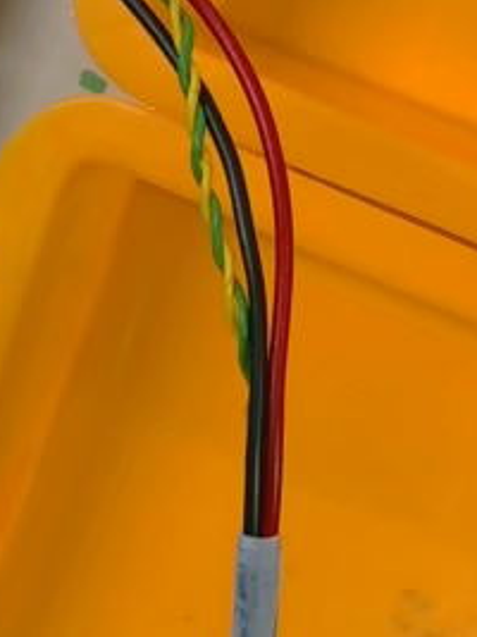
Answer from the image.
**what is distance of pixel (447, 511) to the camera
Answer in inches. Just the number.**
11.3

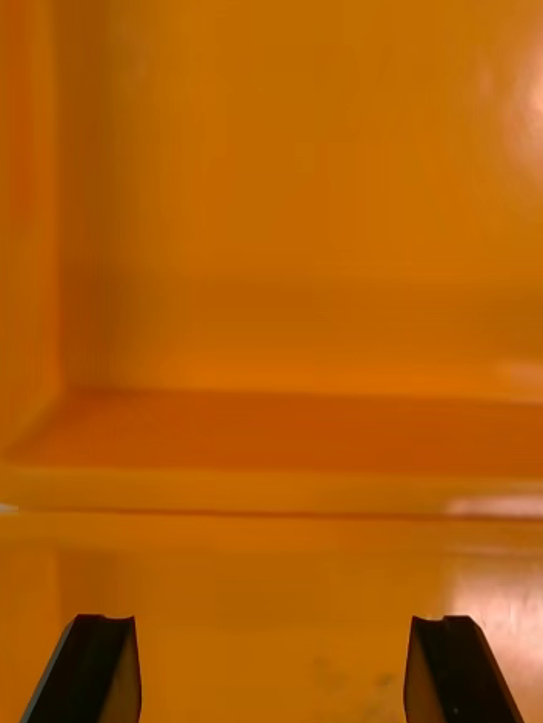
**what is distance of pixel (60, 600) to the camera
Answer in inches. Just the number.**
11.3

